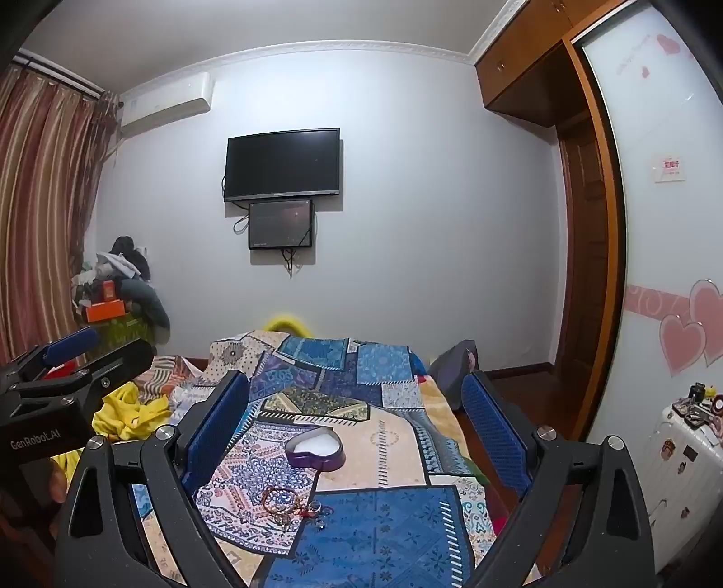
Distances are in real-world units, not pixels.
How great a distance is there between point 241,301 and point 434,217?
52.41 inches

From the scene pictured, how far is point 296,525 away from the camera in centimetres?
26.9

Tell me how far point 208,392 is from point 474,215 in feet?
5.742

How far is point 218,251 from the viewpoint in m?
1.640

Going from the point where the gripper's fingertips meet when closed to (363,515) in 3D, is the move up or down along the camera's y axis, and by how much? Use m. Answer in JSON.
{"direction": "down", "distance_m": 0.243}

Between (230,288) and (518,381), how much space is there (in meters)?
2.184

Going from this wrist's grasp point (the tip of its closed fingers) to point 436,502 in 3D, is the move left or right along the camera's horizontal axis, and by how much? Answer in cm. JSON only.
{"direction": "right", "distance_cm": 11.0}

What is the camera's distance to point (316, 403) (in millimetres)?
605

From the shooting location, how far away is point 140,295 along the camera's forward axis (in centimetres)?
143.7

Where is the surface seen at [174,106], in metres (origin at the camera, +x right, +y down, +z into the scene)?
(-1.259, -1.360, 1.311)

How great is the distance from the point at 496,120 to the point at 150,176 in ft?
8.478

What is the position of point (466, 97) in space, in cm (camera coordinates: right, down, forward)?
(82.1, -145.7, 150.6)

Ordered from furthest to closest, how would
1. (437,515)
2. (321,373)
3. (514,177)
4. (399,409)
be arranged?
(514,177), (321,373), (399,409), (437,515)

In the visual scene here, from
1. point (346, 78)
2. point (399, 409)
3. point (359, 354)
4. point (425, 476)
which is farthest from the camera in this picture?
point (346, 78)

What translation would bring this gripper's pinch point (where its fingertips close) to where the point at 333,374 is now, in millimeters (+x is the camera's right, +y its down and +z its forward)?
(-67, 225, 823)

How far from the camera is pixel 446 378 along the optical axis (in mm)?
1537

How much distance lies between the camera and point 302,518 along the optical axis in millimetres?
283

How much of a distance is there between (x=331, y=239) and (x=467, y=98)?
4.778ft

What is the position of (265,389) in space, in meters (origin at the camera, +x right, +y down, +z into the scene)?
(-0.240, 0.249, 0.722)

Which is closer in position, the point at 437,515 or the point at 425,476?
the point at 437,515

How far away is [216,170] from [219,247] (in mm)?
529

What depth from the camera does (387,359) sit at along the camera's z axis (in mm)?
986

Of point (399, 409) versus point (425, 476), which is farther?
point (399, 409)

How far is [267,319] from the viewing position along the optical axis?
172.2 centimetres

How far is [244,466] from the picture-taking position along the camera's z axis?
0.392 meters

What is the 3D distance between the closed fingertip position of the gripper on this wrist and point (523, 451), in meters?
0.083

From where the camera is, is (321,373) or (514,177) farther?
(514,177)
